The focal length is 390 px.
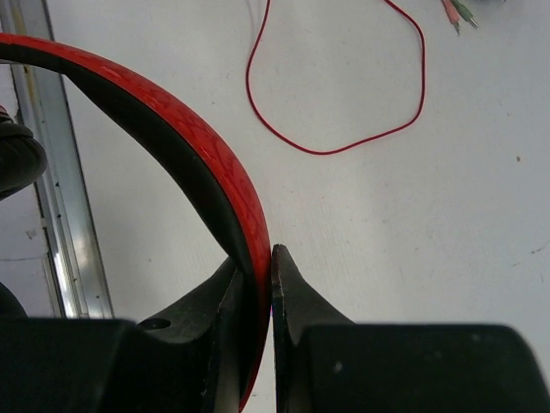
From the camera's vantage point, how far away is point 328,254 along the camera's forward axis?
15.73 inches

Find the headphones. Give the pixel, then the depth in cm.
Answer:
[160, 132], 11.1 cm

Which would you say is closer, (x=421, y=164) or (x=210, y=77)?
(x=210, y=77)

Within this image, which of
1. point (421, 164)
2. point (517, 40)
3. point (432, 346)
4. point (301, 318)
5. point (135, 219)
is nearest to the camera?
point (432, 346)

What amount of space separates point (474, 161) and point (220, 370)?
1.497ft

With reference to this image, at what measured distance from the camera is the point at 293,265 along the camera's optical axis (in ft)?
0.420

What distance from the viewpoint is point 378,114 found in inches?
17.04

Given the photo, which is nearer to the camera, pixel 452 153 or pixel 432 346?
pixel 432 346

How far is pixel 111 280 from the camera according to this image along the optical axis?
35.4 cm

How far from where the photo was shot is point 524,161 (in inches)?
18.31

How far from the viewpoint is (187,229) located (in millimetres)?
374

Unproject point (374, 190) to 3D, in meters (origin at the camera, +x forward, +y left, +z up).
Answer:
(0.419, -0.108, 0.017)

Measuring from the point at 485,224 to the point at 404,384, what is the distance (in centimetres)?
47.3

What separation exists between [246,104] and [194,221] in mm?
132

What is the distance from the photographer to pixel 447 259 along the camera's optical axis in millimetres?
426

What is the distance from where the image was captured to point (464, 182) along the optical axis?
0.444 metres

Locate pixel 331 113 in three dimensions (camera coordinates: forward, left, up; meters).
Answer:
(0.421, -0.062, 0.101)

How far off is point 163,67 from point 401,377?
40.9cm
